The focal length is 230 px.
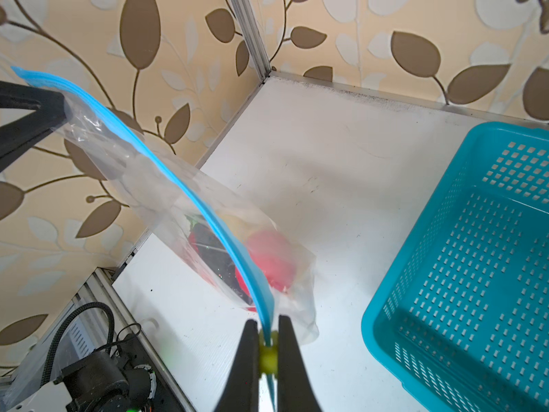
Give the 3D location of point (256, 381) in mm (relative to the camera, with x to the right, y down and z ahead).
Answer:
(-5, 46, 66)

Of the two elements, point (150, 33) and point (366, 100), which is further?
point (366, 100)

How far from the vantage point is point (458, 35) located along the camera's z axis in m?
0.406

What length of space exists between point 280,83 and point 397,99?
0.321m

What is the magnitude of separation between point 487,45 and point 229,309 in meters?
0.633

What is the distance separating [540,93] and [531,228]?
0.229 metres

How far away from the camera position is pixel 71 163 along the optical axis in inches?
18.04

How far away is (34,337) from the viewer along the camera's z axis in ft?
1.774

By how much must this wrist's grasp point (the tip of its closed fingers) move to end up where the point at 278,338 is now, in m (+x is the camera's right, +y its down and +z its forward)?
(0.006, -0.006, -0.015)

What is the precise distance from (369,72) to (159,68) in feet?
1.629

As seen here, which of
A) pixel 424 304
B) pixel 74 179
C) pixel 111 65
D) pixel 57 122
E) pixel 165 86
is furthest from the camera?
pixel 165 86

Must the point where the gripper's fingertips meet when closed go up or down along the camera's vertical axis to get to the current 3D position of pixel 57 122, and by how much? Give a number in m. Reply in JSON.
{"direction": "up", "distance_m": 0.106}

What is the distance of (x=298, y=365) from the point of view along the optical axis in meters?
0.070

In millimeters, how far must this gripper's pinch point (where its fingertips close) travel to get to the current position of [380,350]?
238

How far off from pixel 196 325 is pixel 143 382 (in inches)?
4.54

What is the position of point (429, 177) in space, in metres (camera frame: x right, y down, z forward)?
(0.290, -0.051, 0.444)

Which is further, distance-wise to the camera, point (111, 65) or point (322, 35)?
point (322, 35)

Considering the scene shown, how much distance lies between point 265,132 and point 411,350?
0.518 meters

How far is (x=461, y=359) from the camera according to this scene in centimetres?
32.8

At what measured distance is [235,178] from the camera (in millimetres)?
582

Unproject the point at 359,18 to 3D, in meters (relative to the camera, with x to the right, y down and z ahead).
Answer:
(0.174, -0.363, 0.473)

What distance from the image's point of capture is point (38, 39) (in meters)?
0.356

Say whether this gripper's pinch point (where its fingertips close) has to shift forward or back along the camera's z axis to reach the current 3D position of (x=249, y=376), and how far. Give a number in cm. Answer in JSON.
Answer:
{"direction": "back", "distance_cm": 3.1}

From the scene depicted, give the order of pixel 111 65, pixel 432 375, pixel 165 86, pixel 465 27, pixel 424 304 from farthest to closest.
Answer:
pixel 165 86, pixel 111 65, pixel 465 27, pixel 424 304, pixel 432 375

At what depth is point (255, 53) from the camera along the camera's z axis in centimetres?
69.4

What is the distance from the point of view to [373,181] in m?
0.472

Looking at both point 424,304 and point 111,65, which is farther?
point 111,65
